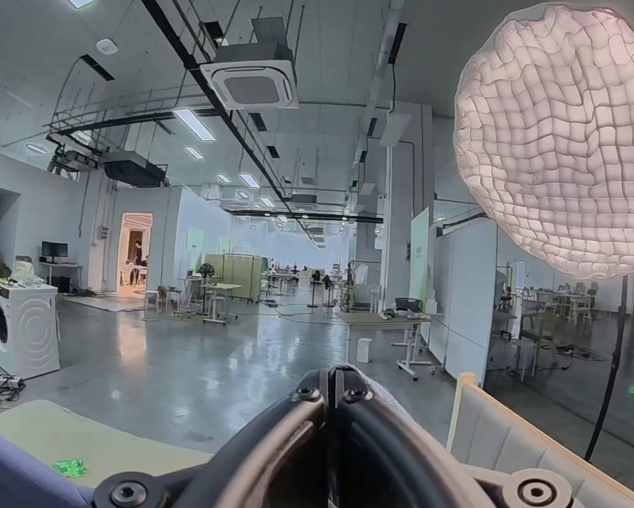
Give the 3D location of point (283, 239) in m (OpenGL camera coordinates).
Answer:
(-0.911, 0.398, -7.778)

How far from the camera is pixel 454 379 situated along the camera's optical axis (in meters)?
3.00

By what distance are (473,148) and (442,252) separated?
3.29 meters

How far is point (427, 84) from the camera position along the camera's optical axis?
17.191ft

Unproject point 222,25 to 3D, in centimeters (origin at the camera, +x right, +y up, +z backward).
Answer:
(-173.0, 399.4, -394.3)

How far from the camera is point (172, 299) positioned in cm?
610.4

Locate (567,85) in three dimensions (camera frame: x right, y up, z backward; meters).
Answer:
(0.600, 0.408, -0.449)

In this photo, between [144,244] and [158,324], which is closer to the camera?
[158,324]

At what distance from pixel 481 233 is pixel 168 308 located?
6.14 metres

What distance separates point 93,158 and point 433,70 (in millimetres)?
8275

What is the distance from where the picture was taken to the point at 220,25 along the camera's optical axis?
12.946ft

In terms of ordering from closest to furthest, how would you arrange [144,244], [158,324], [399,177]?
[158,324]
[399,177]
[144,244]

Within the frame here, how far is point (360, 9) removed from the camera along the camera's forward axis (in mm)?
3521

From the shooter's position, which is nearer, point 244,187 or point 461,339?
point 461,339

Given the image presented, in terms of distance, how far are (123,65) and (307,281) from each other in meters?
6.85

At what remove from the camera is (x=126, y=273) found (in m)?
6.67

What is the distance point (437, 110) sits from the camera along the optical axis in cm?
614.3

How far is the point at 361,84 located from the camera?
18.269 feet

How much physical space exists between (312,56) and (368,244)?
15.386 feet

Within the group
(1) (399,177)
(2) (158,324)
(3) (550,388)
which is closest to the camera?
(3) (550,388)

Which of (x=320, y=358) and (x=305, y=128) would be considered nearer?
(x=320, y=358)

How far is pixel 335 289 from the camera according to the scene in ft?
24.62

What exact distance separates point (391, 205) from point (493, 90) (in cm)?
557.2
